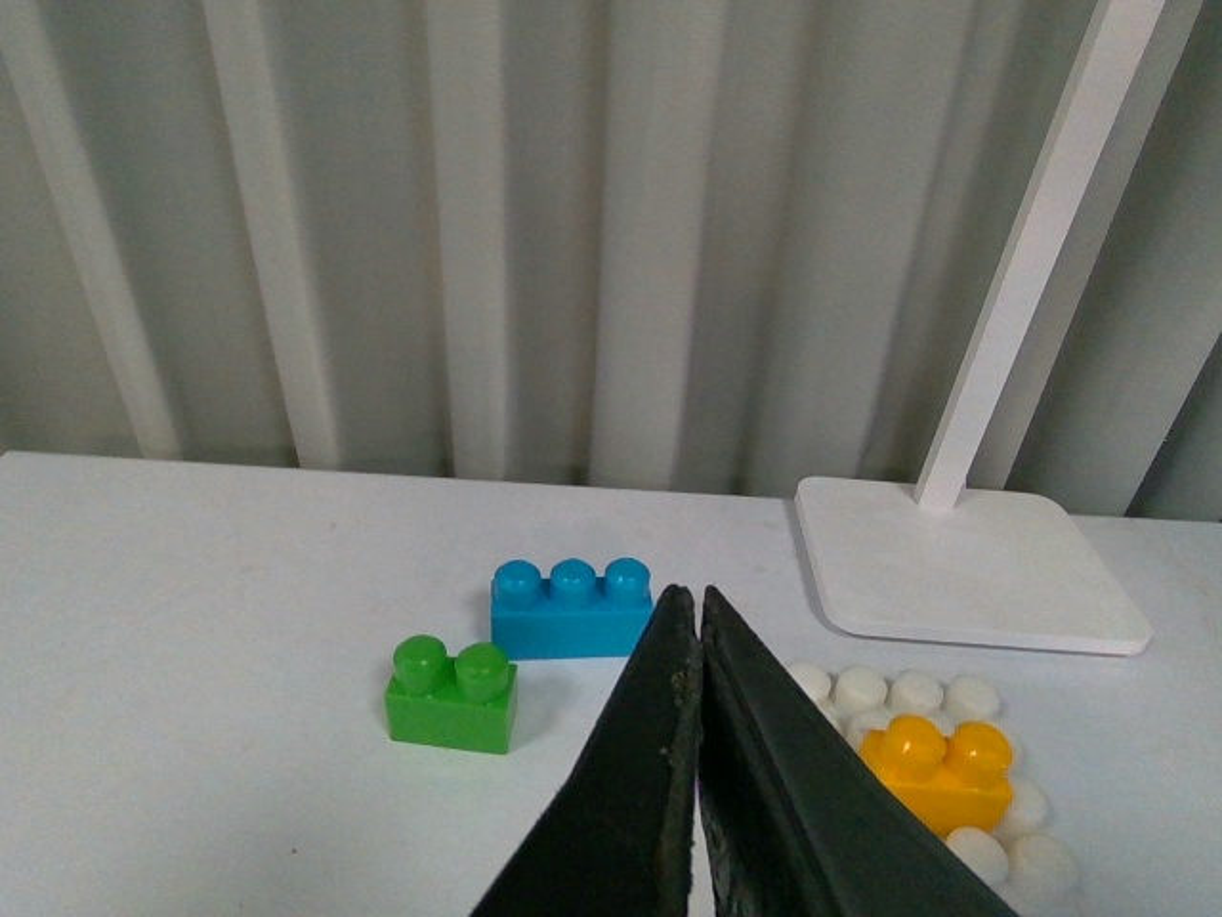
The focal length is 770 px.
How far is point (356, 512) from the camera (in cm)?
59.5
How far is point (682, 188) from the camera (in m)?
0.54
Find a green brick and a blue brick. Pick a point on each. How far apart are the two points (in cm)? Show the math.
Green brick: pixel (447, 702), depth ≈ 38.8 cm
Blue brick: pixel (579, 612), depth ≈ 44.9 cm
Offset across the image ≈ 7.4 cm
Depth offset = 44.9 − 38.8 = 6.1 cm
Distance = √(offset across the image² + depth offset²) = √(7.4² + 6.1²) = 9.6 cm
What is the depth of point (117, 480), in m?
0.60
